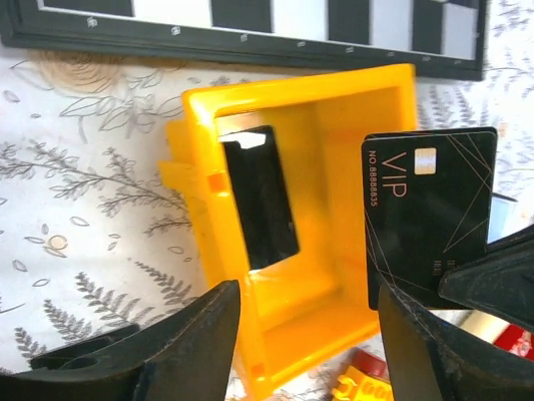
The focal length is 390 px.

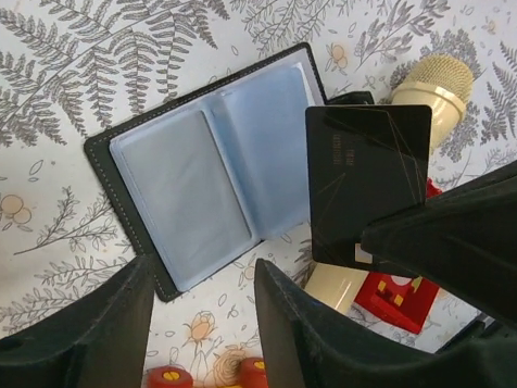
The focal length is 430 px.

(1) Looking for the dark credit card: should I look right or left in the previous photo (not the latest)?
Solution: right
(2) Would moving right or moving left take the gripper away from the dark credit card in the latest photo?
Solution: left
